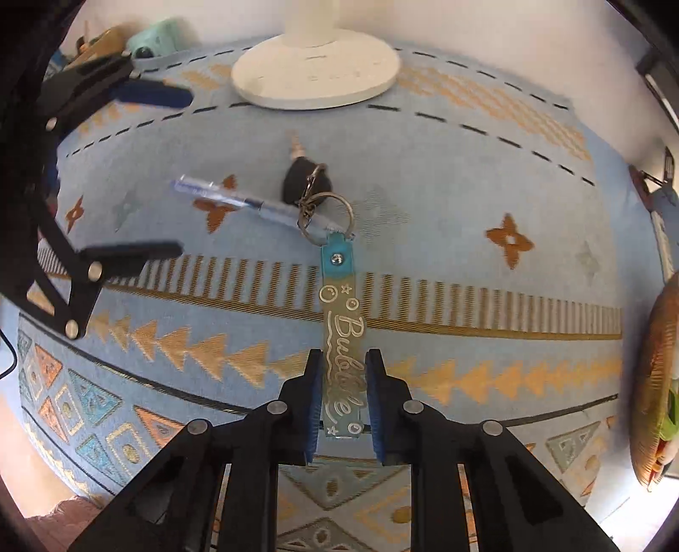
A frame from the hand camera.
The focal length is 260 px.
1. Depth reading at pixel x=285, y=490?
13.5 cm
2. Tell me: pixel x=229, y=173 or pixel x=323, y=455, which is nearer the camera?
Pixel x=323, y=455
3. What's the distance from my viewpoint to pixel x=301, y=361?
15.7 cm
4. What depth would a depth sensor at the camera report for pixel x=399, y=468?
14.1 cm
